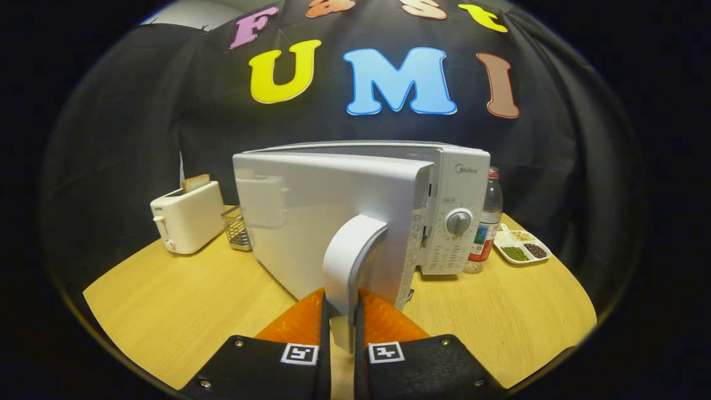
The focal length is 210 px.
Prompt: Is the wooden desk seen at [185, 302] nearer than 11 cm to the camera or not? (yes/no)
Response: No.

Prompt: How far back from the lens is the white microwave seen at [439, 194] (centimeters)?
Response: About 26.0 cm from the camera.

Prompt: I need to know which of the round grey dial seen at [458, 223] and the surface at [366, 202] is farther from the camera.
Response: The round grey dial seen at [458, 223] lies farther out.

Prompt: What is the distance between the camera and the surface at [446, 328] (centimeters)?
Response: About 21.3 cm from the camera.

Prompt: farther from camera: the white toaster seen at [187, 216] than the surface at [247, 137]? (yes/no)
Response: No.

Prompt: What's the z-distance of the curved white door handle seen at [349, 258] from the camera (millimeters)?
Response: About 98 mm from the camera.

